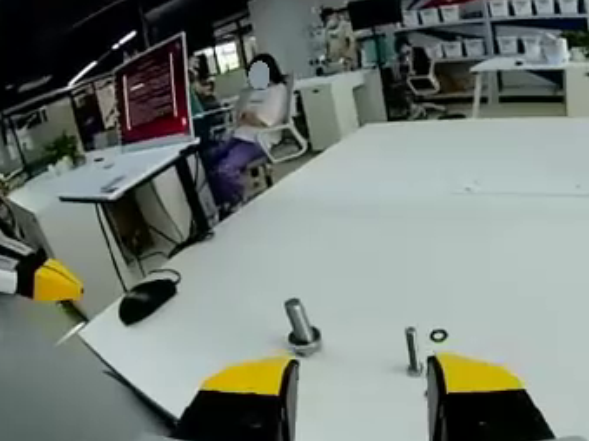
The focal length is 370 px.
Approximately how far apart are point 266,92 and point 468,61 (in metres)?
3.618

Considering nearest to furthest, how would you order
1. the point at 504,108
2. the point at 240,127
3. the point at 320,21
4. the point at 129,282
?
the point at 129,282
the point at 240,127
the point at 504,108
the point at 320,21

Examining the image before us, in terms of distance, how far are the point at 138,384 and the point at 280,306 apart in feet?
0.730

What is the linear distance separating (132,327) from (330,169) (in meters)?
0.637

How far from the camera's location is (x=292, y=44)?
5520 mm

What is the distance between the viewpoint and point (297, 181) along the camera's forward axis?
0.931 metres

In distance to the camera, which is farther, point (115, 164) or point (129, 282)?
point (129, 282)

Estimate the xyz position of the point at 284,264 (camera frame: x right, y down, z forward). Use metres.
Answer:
(-0.017, 0.071, 0.586)

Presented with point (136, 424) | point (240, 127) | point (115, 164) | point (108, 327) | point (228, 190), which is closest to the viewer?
point (136, 424)

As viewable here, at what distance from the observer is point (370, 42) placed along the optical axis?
12.527 ft

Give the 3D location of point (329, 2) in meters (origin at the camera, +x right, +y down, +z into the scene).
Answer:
(0.461, -3.510, 5.163)

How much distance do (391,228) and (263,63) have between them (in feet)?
7.614

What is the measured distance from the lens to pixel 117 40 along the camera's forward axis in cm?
441.6

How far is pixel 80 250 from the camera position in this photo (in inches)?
78.79

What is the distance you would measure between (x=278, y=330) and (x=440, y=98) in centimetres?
519.2

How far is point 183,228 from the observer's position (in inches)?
97.73

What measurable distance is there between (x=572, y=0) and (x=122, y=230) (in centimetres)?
578.9

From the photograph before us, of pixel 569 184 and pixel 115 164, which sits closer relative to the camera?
pixel 569 184

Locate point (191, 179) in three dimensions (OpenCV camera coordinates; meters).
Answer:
(-0.290, -0.111, 1.001)

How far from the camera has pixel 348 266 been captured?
532mm

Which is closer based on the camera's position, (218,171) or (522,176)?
(522,176)

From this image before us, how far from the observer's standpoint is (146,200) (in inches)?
100.60

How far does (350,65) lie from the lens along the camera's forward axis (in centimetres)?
450.6
